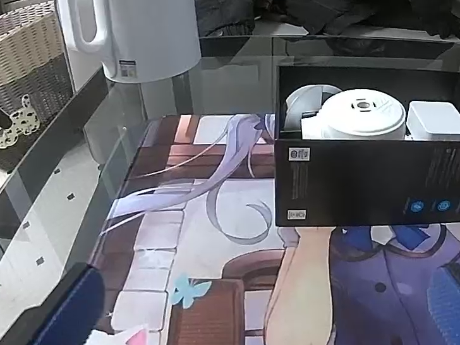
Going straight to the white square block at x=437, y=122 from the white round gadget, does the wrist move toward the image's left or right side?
Right
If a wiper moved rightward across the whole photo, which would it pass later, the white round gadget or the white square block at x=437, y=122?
The white square block
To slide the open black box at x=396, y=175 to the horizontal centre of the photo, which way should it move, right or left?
Left
